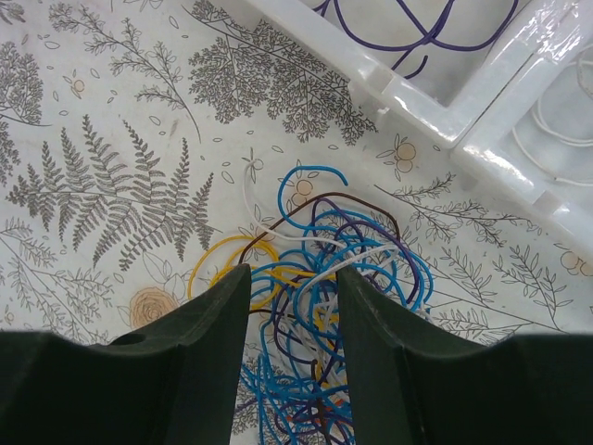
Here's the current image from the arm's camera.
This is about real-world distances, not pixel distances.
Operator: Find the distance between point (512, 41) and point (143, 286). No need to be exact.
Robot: 239 millimetres
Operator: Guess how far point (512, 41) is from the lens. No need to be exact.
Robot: 118 millimetres
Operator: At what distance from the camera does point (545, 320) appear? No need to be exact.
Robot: 200 millimetres
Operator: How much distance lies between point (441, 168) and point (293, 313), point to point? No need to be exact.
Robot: 121 millimetres
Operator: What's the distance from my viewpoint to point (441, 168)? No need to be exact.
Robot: 201 millimetres
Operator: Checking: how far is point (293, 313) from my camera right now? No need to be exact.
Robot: 225 millimetres
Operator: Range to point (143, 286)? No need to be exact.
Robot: 246 millimetres
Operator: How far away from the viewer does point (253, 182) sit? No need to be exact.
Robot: 222 millimetres
